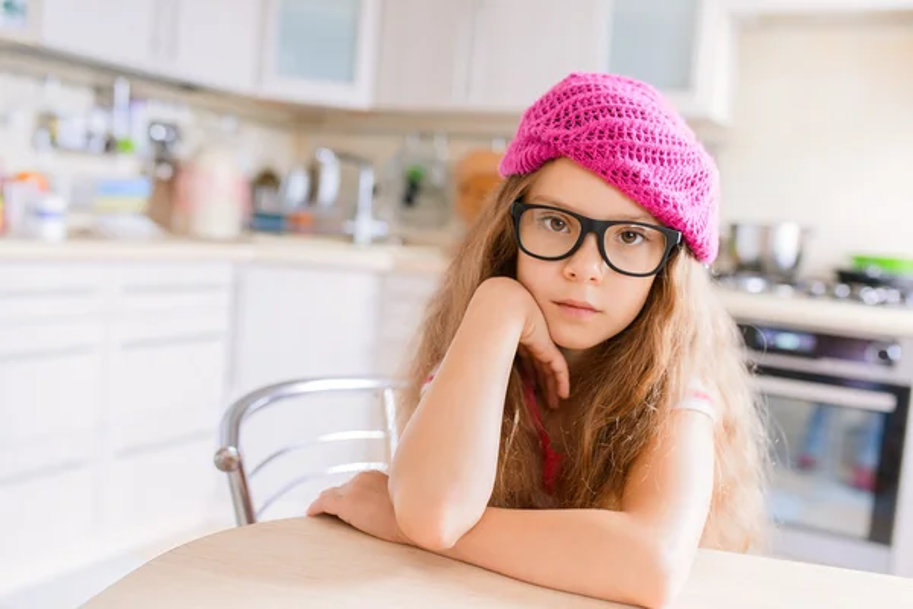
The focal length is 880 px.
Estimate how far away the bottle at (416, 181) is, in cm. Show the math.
Edges: (417, 133), (418, 228)
Physical size ≈ 38.0 cm
Size in pixels = √((418 - 417)² + (228 - 133)²) = 95 px
Depth = focal length · physical size / size in pixels = 880 · 38.0 / 95 = 352.0 cm
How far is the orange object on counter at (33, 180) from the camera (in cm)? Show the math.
Edges: (13, 176), (49, 189)
Physical size ≈ 10.7 cm
Size in pixels = √((49 - 13)² + (189 - 176)²) = 38 px
Depth = focal length · physical size / size in pixels = 880 · 10.7 / 38 = 247.8 cm
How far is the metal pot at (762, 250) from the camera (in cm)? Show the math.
Edges: (730, 250), (802, 250)
Physical size ≈ 22.3 cm
Size in pixels = 802 - 730 = 72 px
Depth = focal length · physical size / size in pixels = 880 · 22.3 / 72 = 272.6 cm
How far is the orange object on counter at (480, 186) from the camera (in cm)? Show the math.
Edges: (472, 150), (468, 225)
Physical size ≈ 28.1 cm
Size in pixels = √((472 - 468)² + (225 - 150)²) = 75 px
Depth = focal length · physical size / size in pixels = 880 · 28.1 / 75 = 329.7 cm
